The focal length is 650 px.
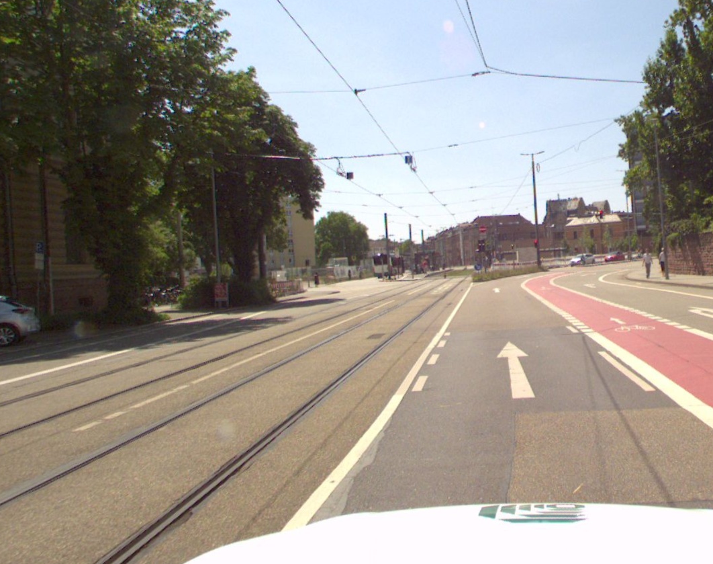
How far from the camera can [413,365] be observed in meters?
9.83

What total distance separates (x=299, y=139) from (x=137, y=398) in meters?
31.4

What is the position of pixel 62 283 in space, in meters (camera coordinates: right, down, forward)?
(-12.18, -0.02, 32.81)

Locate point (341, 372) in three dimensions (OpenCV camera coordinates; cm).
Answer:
(-12, 127, 973)

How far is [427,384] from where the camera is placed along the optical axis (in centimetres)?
827

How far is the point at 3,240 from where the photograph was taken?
30059mm

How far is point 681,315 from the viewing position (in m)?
13.9

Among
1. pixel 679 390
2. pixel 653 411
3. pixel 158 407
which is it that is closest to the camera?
pixel 653 411

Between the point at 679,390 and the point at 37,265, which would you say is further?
the point at 37,265

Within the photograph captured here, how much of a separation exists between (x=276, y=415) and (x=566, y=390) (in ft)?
10.3

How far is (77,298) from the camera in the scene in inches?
1357

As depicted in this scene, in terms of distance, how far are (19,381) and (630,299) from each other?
54.7 feet

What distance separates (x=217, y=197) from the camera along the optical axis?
3756cm

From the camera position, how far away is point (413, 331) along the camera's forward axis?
14824mm

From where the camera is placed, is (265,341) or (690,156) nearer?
(265,341)

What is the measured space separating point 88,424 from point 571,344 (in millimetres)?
6936

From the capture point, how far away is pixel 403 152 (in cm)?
2620

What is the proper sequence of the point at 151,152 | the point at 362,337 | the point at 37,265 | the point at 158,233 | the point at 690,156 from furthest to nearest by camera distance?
the point at 158,233, the point at 690,156, the point at 37,265, the point at 151,152, the point at 362,337

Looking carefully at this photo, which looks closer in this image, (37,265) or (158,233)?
(37,265)

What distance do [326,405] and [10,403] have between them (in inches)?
183

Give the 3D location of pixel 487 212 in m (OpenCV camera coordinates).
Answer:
(10.91, -5.60, 52.49)

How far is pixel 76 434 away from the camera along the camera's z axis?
24.5 ft

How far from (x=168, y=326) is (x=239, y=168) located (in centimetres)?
1463
